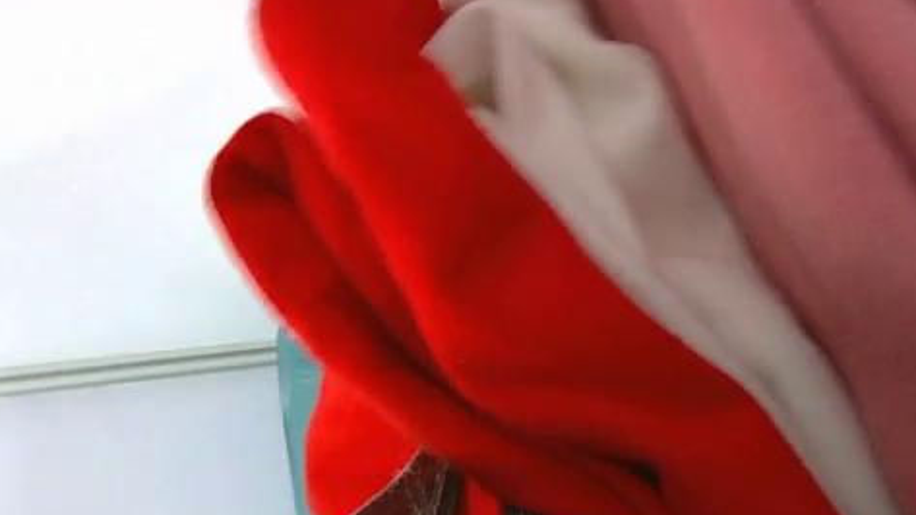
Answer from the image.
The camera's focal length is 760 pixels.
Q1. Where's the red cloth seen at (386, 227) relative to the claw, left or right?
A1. Confirmed: left.

